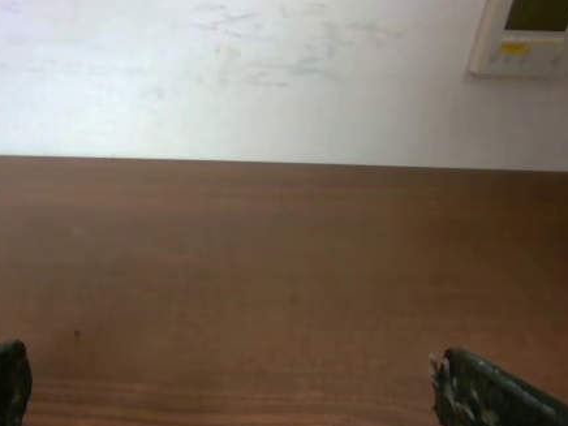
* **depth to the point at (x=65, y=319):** 32 cm
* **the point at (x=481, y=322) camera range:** 37 cm
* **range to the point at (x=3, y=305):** 32 cm
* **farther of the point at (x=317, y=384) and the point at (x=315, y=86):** The point at (x=315, y=86)
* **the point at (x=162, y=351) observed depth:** 30 cm
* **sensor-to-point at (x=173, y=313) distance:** 34 cm
